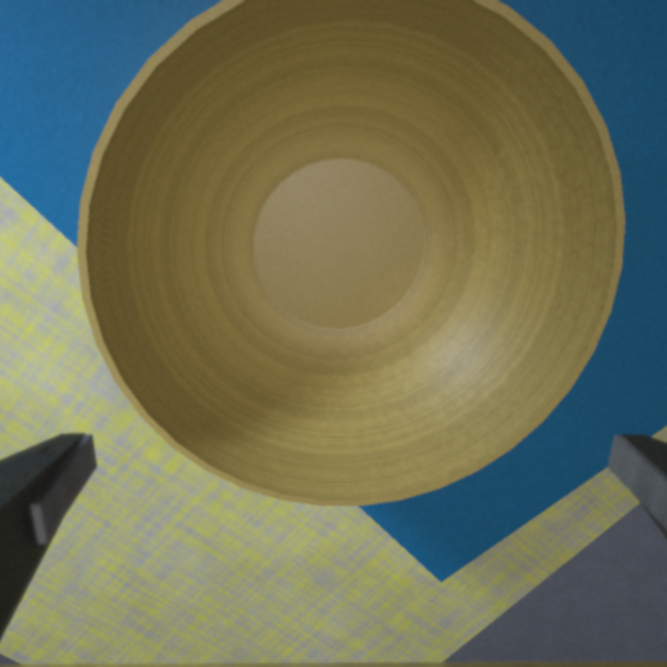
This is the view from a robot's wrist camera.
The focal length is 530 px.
Find the offset of the point at column 313, row 455 from the fingertip point, expressed in the gripper frame. Report lengths in cm. Tell me briefly.

About 0.7 centimetres left, 7.5 centimetres down and 11.7 centimetres forward.

The bowl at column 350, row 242: still ahead of the fingertips after they advance 20 centimetres in the direction they face? Yes or no?

no

am I lined up on the point at column 346, row 425 to within 3 centimetres
Yes or no?

no

In the approach direction, what's the distance between the fingertips and the point at column 346, row 425? Report lengths in cm. Answer in a sentence.

It's 13.1 centimetres.

